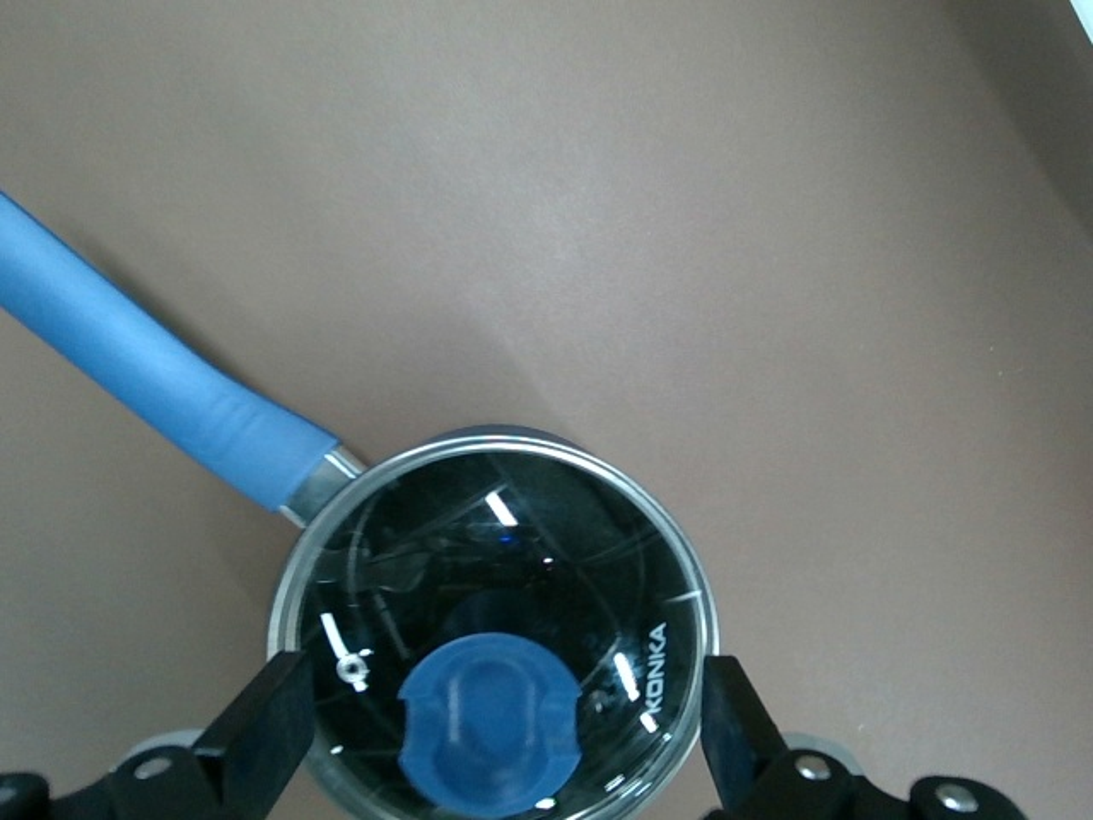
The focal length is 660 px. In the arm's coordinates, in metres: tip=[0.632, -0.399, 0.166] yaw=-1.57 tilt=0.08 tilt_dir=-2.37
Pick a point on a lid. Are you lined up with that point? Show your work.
Lid: at (518, 538)
Going straight down, the gripper lands at: (512, 523)
Offset right in the picture ≈ 0.003 m
Offset up in the picture ≈ -0.007 m
Picture right, in the arm's axes = (cos(yaw), sin(yaw)) = (cos(-1.57), sin(-1.57)) = (0.001, -1.000)
Picture up, in the arm's axes = (-sin(yaw), cos(yaw)) = (1.000, 0.001)
Move = offset right · picture right + offset up · picture up = 0.003 · (0.001, -1.000) + (-0.007) · (1.000, 0.001) = (-0.007, -0.003) m
Goal = tip + move = (0.632, -0.399) + (-0.007, -0.003) = (0.625, -0.402) m
Length of the move = √((-0.007)² + (-0.003)²) = 0.008 m
Lined up (within 0.02 m)? 0.008 < 0.02, so yes
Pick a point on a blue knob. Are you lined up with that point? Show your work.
Blue knob: at (490, 747)
Going straight down, the gripper lands at: (512, 523)
Offset right in the picture ≈ -0.008 m
Offset up in the picture ≈ -0.048 m
Picture right, in the arm's axes = (cos(yaw), sin(yaw)) = (cos(-1.57), sin(-1.57)) = (0.001, -1.000)
Picture up, in the arm's axes = (-sin(yaw), cos(yaw)) = (1.000, 0.001)
Move = offset right · picture right + offset up · picture up = -0.008 · (0.001, -1.000) + (-0.048) · (1.000, 0.001) = (-0.048, 0.008) m
Goal = tip + move = (0.632, -0.399) + (-0.048, 0.008) = (0.584, -0.391) m
Length of the move = √((-0.048)² + 0.008²) = 0.049 m
Lined up (within 0.02 m)? 0.049 ≥ 0.02, so no
